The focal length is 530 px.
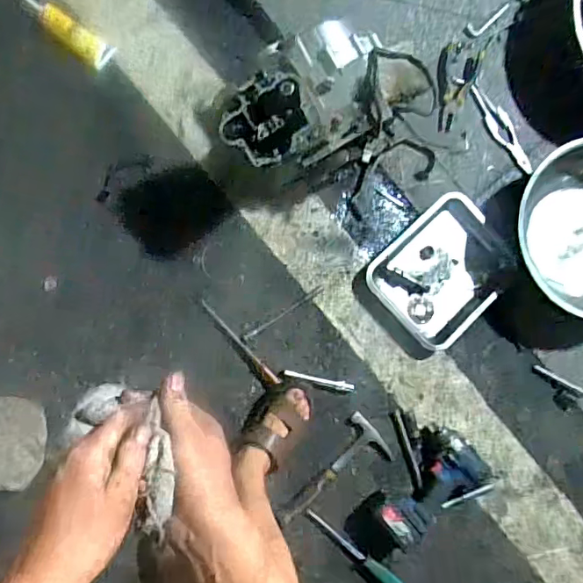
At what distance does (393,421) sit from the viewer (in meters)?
1.115

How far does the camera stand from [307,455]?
109.7 cm

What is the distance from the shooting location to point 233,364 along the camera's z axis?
1.101 meters

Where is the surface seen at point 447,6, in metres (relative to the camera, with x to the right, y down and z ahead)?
(0.346, -0.633, 1.177)

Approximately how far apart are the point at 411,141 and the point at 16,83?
2.720 feet

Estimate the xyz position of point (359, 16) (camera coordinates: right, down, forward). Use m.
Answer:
(0.147, -0.593, 1.142)

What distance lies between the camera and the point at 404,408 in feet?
3.665

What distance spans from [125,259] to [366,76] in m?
0.594

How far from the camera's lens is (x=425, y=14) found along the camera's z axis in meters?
1.168

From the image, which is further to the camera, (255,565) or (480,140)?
(480,140)

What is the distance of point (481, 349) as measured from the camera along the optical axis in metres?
1.197

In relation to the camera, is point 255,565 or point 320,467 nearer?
point 255,565

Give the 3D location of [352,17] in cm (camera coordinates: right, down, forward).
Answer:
(13.1, -58.8, 113.9)

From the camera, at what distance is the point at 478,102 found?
117.6cm

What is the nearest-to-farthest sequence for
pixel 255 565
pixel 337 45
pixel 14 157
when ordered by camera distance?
pixel 255 565 < pixel 337 45 < pixel 14 157

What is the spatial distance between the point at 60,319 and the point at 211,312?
0.308 meters

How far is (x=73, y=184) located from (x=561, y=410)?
118.0 cm

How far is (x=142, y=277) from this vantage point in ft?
3.618

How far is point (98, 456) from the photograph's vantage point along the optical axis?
1.234ft

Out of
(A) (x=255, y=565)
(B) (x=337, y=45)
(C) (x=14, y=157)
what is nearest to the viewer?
(A) (x=255, y=565)

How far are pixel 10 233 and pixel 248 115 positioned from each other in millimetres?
578

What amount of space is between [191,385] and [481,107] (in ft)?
2.870

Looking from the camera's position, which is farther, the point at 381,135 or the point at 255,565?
the point at 381,135
